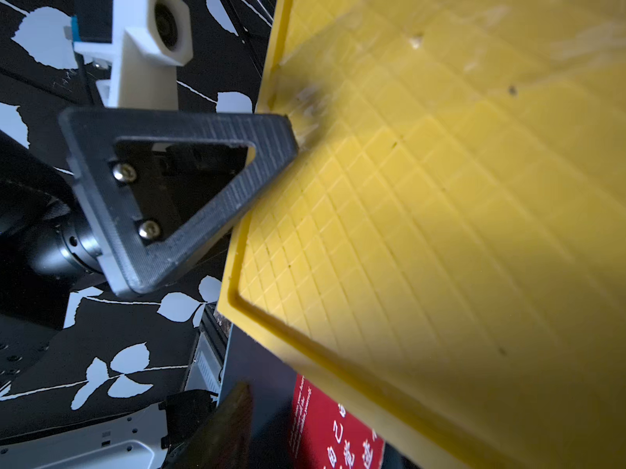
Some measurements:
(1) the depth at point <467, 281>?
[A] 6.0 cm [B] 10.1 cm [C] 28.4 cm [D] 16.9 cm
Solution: A
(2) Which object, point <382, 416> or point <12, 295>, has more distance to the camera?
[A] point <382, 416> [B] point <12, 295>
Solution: B
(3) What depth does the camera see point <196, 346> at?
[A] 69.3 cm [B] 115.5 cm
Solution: A
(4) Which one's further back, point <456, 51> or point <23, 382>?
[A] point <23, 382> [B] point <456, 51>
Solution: A
